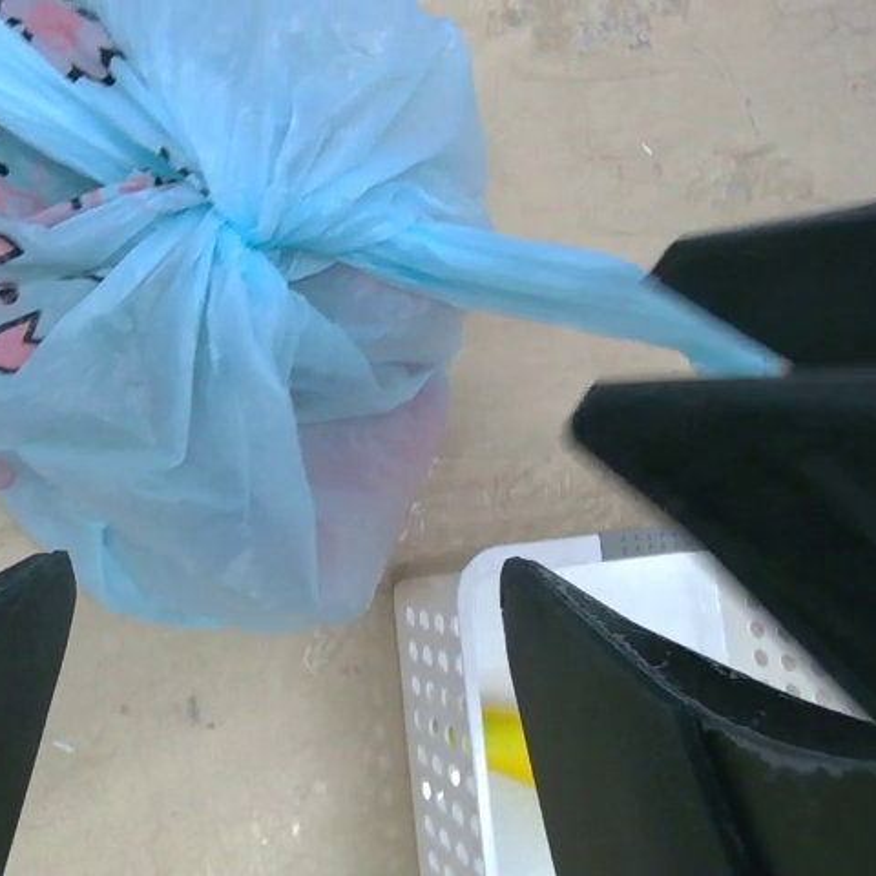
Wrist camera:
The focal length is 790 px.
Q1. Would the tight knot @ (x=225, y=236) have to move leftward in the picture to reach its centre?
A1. no

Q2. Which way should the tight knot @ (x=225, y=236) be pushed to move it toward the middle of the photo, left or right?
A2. right

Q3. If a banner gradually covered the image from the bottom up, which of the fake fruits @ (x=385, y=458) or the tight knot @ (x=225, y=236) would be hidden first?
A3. the fake fruits

